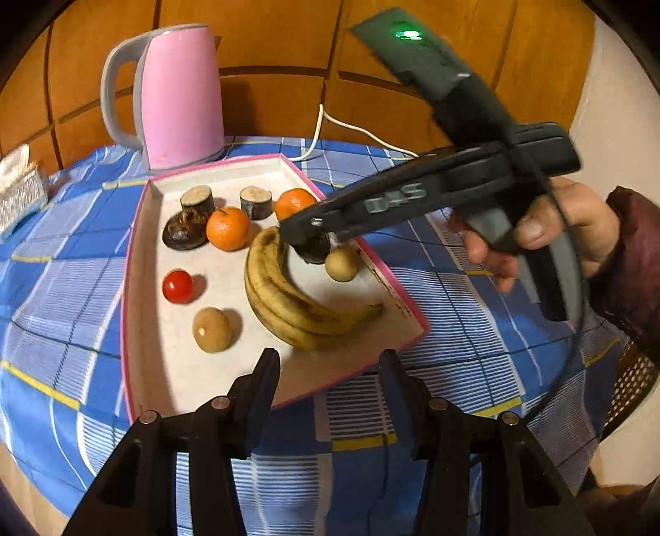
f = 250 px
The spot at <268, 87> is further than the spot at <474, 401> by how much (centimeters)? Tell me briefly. by 22.9 cm
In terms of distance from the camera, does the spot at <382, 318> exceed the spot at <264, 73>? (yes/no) no
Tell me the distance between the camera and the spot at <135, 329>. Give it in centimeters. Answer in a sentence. The depth is 13.5 cm.
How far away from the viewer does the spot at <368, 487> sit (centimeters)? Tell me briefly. About 11.3 cm.
